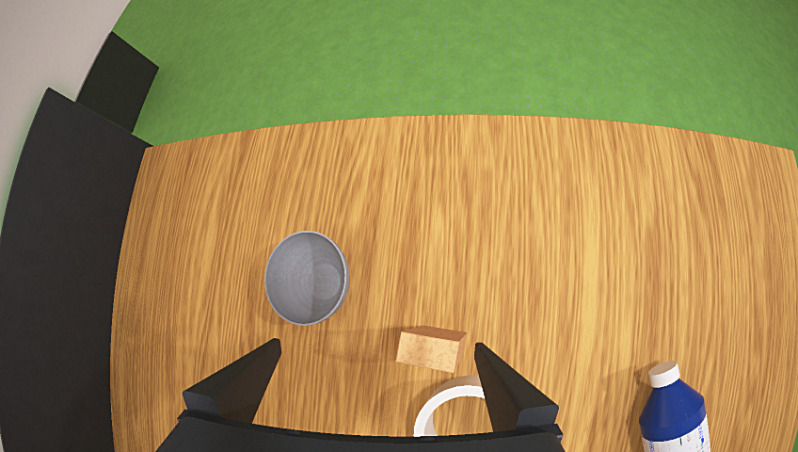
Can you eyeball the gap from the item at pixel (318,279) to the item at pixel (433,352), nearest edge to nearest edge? 74 mm.
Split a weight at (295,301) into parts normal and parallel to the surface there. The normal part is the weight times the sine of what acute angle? 35 degrees.
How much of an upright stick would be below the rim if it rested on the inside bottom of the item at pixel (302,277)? 47 mm.
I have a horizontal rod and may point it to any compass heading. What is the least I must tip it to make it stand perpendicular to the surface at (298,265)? 39 degrees.
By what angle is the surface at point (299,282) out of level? 46 degrees.
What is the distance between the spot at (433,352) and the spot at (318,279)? 184 mm.
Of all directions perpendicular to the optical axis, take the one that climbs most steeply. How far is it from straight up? 70 degrees.
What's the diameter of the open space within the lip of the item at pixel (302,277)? 91 mm.
